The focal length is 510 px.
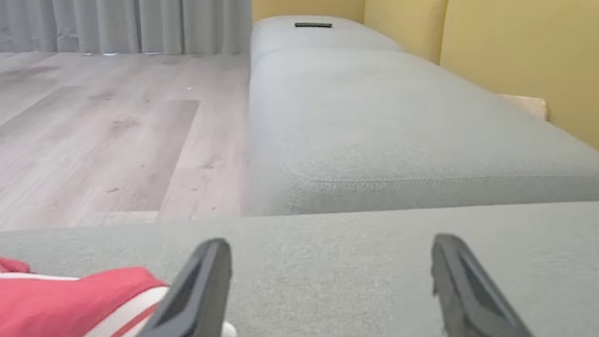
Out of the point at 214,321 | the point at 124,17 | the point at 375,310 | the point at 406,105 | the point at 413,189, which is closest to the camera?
the point at 214,321

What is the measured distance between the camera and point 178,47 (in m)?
3.893

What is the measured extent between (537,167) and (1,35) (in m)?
4.000

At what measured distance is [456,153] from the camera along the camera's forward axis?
0.759 metres

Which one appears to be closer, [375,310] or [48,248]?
[375,310]

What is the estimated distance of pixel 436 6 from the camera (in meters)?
1.787

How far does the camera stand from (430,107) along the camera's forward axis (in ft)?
3.047

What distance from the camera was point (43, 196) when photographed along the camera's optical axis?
58.05 inches

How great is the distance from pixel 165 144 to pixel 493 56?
117.4 cm

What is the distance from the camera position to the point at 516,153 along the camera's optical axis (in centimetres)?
76.6

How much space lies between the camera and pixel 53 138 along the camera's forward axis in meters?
1.964

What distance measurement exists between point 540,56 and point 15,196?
142.0 centimetres

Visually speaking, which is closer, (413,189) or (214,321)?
(214,321)

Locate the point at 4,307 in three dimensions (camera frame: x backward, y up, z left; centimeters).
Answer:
(-25.4, -6.9, 14.6)

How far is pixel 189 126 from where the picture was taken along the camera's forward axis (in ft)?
7.010

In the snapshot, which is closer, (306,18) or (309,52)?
(309,52)

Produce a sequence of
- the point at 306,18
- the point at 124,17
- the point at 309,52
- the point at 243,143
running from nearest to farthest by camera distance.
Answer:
1. the point at 309,52
2. the point at 243,143
3. the point at 306,18
4. the point at 124,17

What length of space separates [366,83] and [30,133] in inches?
58.09

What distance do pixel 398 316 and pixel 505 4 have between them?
1.196 meters

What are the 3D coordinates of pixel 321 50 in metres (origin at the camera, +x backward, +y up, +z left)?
(-1.554, 0.351, -0.069)

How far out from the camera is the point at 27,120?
2.169 metres

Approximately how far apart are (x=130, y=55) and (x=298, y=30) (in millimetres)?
2121

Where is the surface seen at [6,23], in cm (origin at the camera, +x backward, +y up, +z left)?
(-373.4, 101.5, 204.8)
